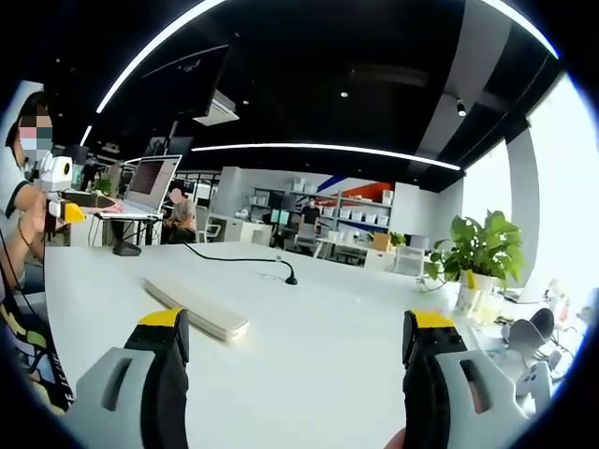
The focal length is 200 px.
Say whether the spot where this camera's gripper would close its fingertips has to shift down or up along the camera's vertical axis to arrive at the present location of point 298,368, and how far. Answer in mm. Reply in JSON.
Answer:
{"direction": "down", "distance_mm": 136}

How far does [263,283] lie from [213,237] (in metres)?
3.106

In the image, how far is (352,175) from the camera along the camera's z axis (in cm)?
509.5

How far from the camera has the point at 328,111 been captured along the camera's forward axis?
290.5cm

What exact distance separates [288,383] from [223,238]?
11.738 feet

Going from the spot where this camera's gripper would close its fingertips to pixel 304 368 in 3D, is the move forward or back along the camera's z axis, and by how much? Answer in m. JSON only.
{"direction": "forward", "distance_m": 0.085}

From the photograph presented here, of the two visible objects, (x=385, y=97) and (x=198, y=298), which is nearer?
(x=198, y=298)

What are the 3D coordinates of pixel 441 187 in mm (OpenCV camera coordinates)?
(3844, -971, 4204)

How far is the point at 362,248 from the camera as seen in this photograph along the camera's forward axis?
109.40 inches

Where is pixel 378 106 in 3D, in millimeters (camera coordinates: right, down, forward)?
(1243, -1804, 2456)

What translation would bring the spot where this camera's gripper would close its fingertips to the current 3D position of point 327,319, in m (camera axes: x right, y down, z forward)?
(0.051, 0.146, 0.252)

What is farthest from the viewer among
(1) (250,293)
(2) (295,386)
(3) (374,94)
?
(3) (374,94)

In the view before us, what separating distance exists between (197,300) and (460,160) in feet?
14.872

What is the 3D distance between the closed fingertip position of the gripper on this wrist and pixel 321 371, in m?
0.164

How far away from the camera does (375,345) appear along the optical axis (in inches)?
11.14

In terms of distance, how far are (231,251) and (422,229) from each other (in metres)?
4.820

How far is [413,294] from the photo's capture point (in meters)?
0.627

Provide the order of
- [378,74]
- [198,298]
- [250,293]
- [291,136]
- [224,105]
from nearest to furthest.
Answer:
[198,298], [250,293], [378,74], [224,105], [291,136]

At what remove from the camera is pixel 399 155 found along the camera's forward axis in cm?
343.5

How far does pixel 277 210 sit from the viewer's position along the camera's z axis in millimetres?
4131

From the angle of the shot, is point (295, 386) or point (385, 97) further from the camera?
point (385, 97)

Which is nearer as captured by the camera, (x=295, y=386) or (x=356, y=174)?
(x=295, y=386)

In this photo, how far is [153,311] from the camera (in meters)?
0.243

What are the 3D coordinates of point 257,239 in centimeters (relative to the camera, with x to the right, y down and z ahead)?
(-79.1, 32.3, 390.2)

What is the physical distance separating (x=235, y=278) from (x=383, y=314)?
0.414 m

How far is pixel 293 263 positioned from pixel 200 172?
5.612 meters

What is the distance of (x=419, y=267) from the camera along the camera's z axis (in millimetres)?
2110
